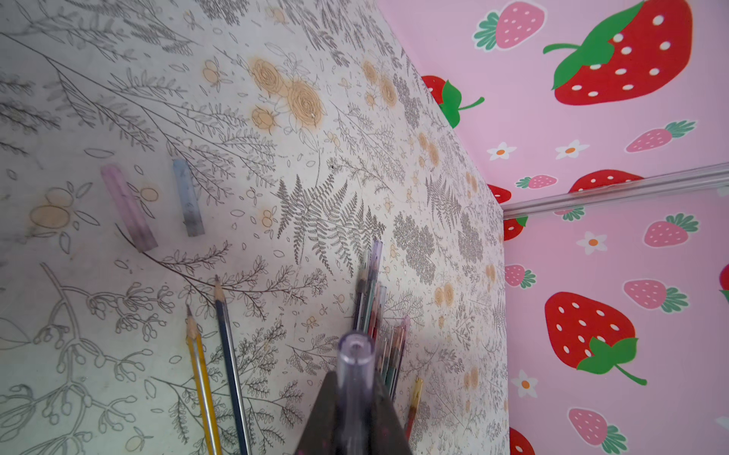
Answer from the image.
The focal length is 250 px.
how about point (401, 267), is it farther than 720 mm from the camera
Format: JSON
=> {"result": false}
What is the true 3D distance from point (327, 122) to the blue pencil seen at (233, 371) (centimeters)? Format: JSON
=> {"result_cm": 22.7}
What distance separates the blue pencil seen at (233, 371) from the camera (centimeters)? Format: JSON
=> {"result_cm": 17.1}
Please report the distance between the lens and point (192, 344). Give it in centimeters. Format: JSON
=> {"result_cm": 15.8}
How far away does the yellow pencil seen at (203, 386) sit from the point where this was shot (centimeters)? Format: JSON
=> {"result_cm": 15.9}
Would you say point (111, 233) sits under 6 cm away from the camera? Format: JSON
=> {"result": false}
